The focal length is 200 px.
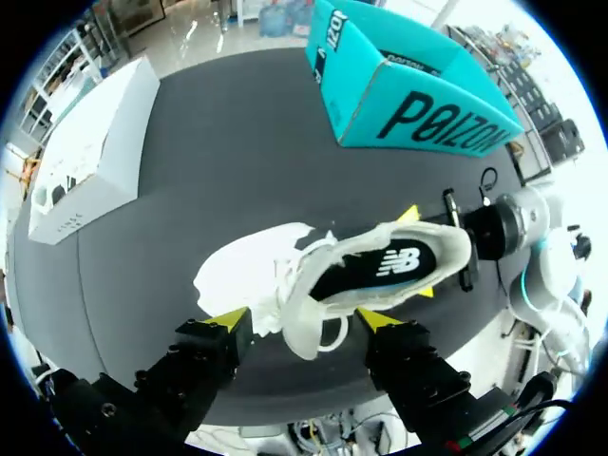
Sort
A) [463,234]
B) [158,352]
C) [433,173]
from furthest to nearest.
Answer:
[433,173], [158,352], [463,234]

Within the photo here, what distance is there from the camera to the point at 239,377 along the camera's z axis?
213 millimetres

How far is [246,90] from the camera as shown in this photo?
27.4cm

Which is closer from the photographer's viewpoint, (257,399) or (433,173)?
(257,399)

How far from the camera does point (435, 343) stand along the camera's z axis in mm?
249

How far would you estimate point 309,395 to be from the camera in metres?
0.218

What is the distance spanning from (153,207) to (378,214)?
326 mm

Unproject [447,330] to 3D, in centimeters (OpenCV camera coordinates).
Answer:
(25.1, 17.0, 25.5)

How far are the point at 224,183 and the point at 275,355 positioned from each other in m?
0.236

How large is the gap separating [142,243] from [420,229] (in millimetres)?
360

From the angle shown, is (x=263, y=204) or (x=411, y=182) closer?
(x=263, y=204)

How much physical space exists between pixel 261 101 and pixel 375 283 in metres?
0.319

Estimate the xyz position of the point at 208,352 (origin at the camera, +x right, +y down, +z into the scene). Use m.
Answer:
(-0.038, 0.048, 0.063)

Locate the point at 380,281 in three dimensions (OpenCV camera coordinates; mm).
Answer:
(86, 55, 212)

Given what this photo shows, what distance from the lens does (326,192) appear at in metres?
0.261

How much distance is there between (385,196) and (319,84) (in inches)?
8.82

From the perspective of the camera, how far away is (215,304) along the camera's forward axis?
0.183m

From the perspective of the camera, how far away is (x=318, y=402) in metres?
0.217

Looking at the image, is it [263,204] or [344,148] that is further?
[344,148]

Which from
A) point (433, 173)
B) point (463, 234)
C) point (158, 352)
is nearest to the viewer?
point (463, 234)

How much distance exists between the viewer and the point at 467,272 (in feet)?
0.647

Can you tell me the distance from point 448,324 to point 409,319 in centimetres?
9.9

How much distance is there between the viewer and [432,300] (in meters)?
0.258
